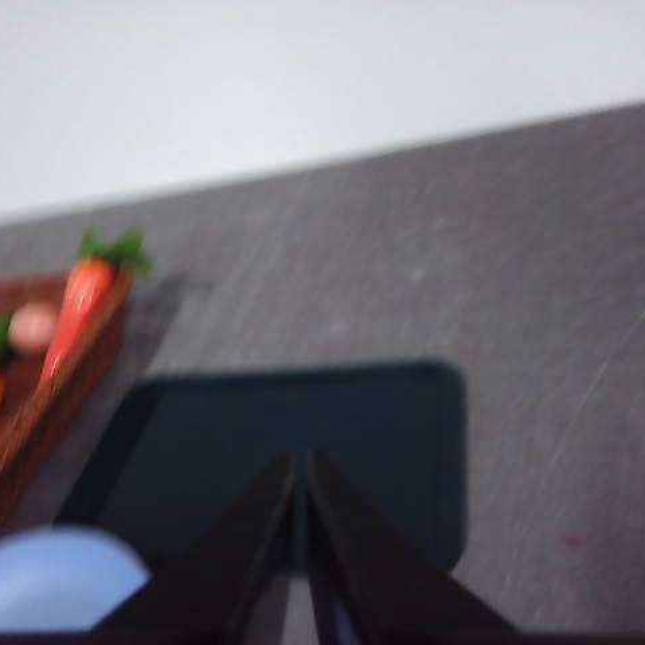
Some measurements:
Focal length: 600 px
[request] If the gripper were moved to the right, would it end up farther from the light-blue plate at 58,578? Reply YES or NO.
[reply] YES
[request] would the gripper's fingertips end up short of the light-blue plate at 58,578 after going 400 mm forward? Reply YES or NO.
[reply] NO
